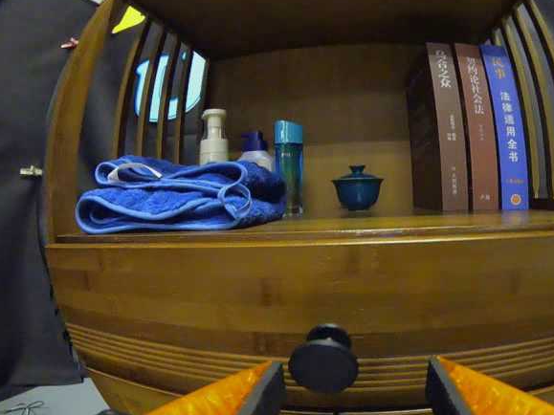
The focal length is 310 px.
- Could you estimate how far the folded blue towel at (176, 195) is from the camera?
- 24.8 centimetres
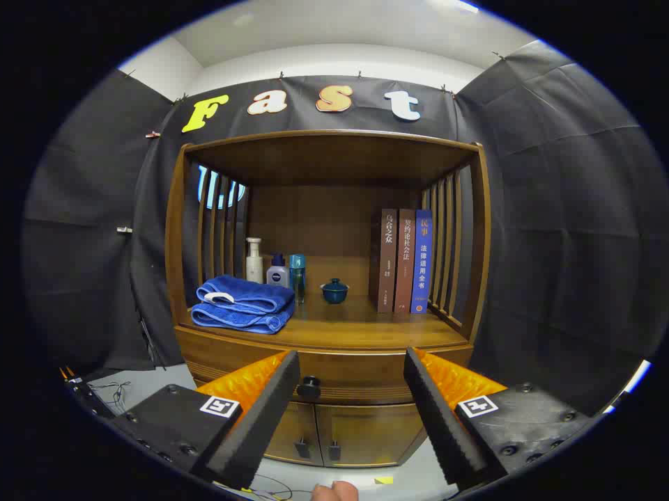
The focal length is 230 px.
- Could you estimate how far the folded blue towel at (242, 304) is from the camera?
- 37.9 centimetres
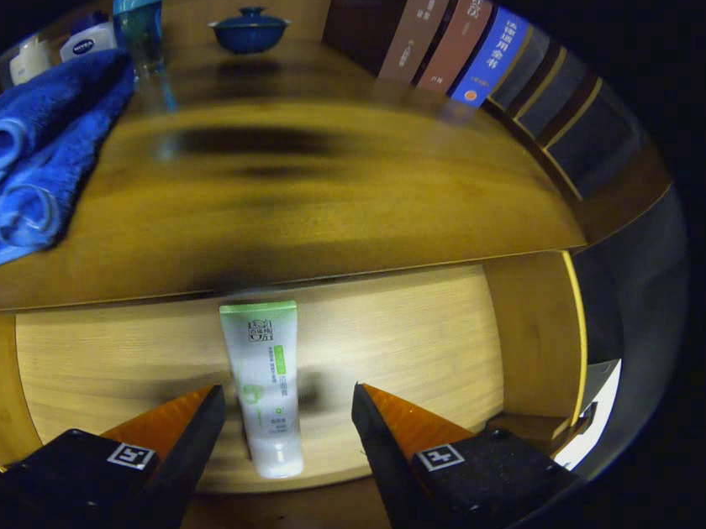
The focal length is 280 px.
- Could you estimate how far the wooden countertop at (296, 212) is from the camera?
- 10.3 centimetres
